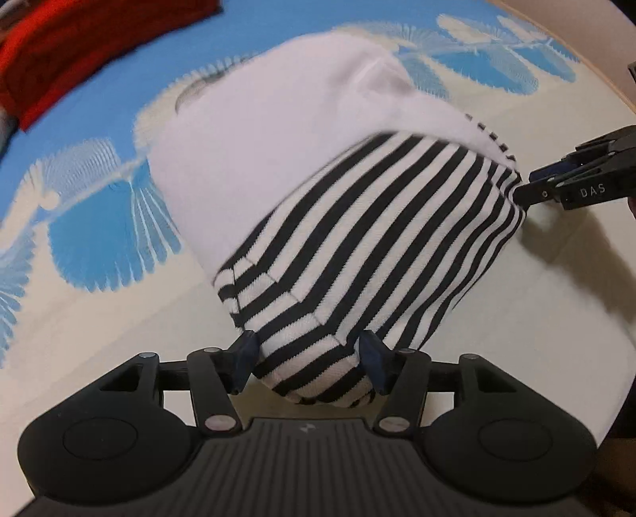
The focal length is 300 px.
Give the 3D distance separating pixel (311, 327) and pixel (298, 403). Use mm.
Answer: 44 millimetres.
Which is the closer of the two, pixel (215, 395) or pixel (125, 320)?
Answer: Pixel (215, 395).
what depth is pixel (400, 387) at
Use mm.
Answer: 74 millimetres.
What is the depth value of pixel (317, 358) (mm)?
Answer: 133 millimetres.
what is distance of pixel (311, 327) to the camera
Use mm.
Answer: 137 millimetres.
